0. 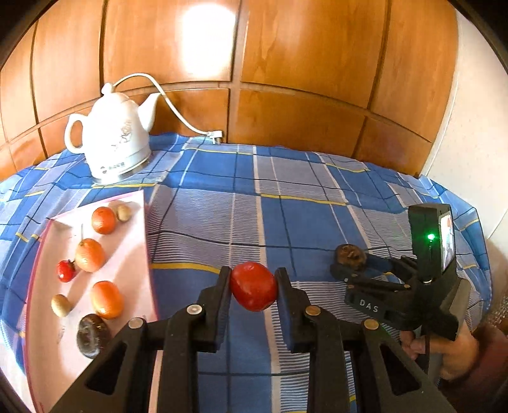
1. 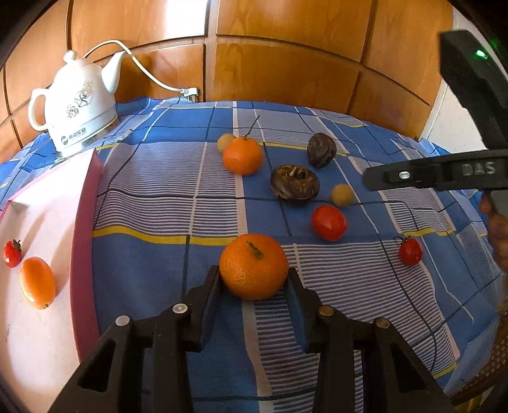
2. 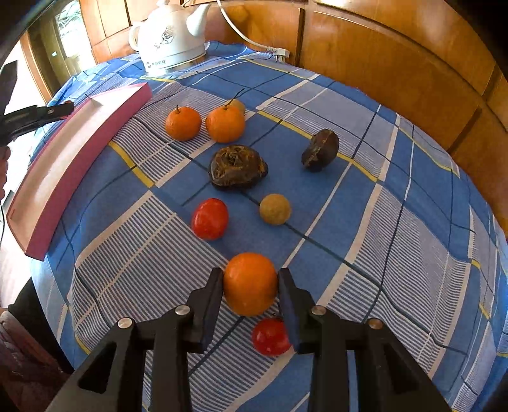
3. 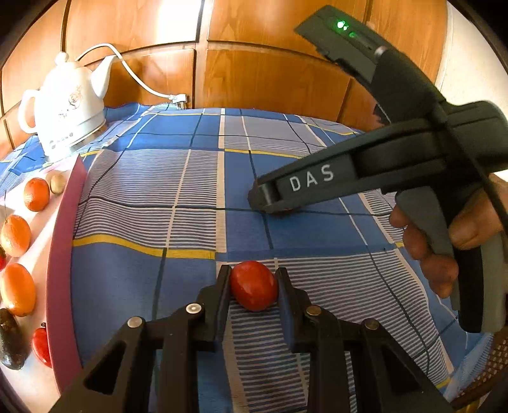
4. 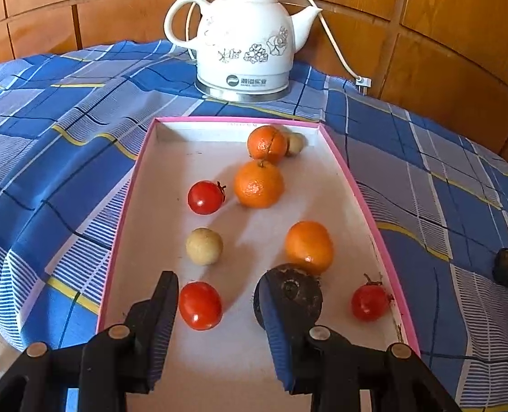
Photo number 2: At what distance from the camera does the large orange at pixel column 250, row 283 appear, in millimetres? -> 105
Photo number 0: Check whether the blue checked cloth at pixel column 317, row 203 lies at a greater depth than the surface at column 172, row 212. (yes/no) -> yes
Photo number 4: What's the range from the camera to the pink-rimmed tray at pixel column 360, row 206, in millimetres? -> 221
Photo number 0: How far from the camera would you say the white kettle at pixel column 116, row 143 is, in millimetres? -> 269
